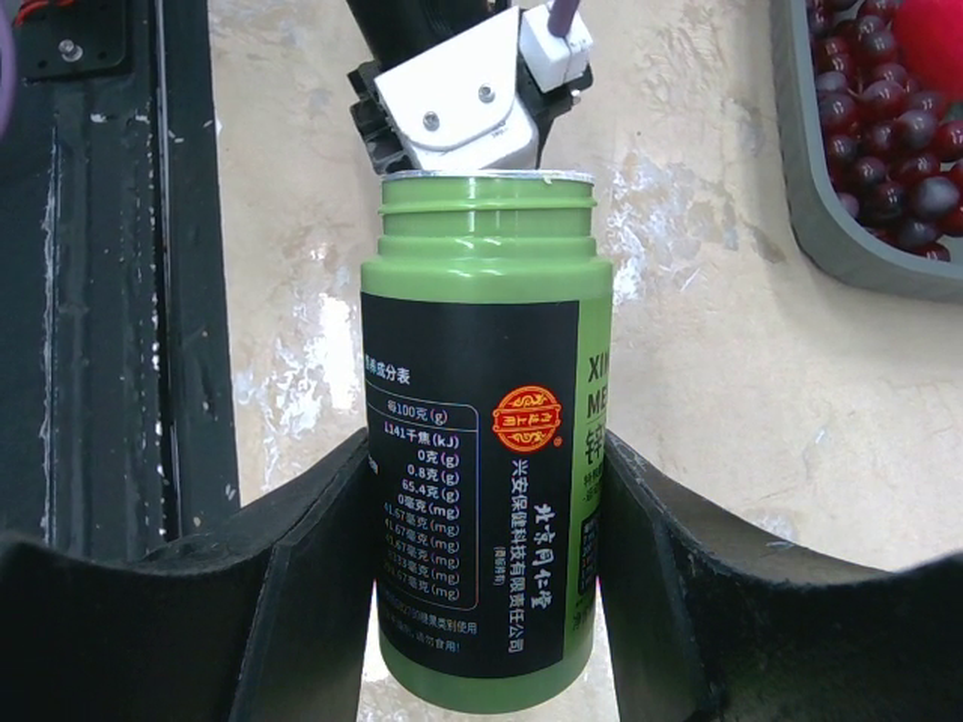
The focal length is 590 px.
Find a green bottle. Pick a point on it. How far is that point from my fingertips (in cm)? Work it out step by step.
Where the fingertips would meet: at (487, 441), depth ≈ 14.9 cm
Green bottle: at (486, 285), depth ≈ 9.4 cm
Forward = object depth - fingertip depth = 9.4 - 14.9 = -5.5 cm
Right of the fingertips ≈ 0.0 cm
Down from the fingertips ≈ -3.1 cm
Distance = sqrt(forward^2 + right^2 + down^2) = sqrt((-5.5)^2 + 0.0^2 + (-3.1)^2) = 6.3 cm
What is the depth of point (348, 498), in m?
0.104
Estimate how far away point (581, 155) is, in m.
0.378
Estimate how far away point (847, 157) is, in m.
0.319
